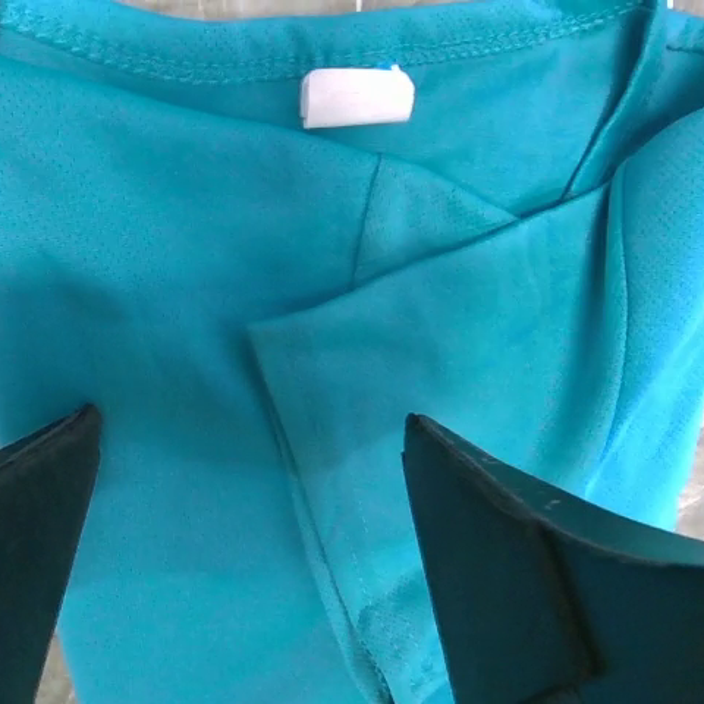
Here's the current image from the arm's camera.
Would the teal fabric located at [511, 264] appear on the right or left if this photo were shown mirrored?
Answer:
left
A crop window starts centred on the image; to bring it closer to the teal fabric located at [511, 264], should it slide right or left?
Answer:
right
